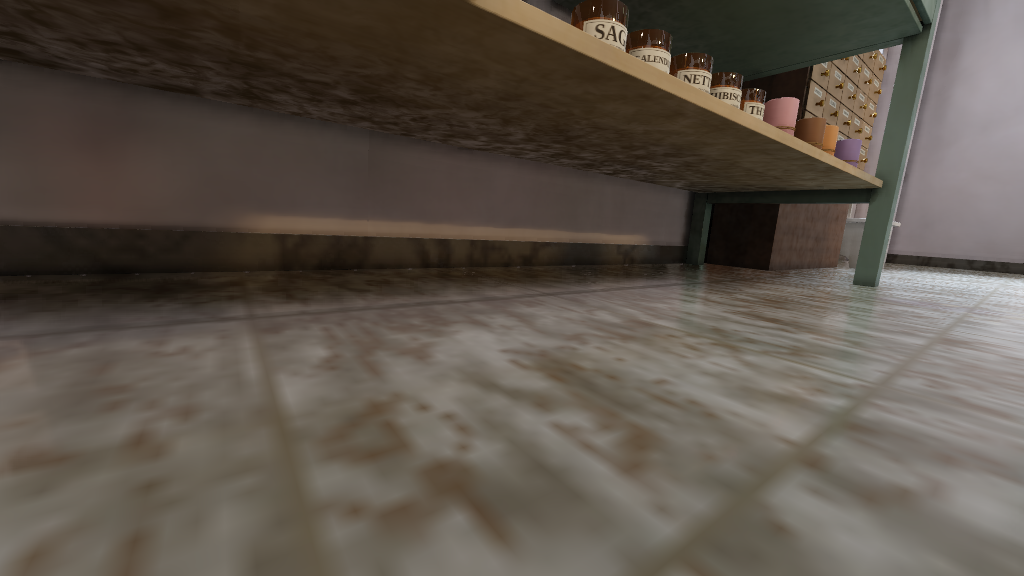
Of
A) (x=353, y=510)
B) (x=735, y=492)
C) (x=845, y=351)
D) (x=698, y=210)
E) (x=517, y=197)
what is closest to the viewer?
(x=353, y=510)

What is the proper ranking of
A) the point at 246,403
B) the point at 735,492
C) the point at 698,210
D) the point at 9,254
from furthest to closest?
the point at 698,210, the point at 9,254, the point at 246,403, the point at 735,492

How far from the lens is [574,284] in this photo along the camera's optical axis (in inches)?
31.36

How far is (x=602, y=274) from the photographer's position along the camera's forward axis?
1.005 metres

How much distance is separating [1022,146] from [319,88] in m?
3.992

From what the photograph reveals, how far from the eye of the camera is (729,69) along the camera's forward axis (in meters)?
1.307

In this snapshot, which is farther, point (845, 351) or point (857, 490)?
point (845, 351)

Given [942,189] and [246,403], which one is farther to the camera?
[942,189]

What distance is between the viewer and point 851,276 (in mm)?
1449

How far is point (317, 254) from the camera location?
2.509 feet

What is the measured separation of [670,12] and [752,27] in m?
0.244

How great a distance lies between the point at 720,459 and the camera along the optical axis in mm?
203

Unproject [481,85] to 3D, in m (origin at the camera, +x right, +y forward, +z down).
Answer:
(-0.037, 0.475, -0.249)

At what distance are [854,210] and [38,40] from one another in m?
3.914

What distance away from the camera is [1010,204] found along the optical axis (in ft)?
8.098

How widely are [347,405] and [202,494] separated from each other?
0.084 m

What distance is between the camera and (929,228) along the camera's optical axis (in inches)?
108.51

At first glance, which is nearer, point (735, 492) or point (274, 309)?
point (735, 492)

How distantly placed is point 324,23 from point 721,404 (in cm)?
45.1

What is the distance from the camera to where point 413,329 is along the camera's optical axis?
1.324 feet

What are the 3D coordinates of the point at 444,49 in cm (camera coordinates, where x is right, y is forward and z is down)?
(-6.7, 38.1, -23.5)

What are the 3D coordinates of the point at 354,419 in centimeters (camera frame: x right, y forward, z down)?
(-8.9, 21.9, 7.5)

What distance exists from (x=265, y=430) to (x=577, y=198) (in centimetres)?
107.7
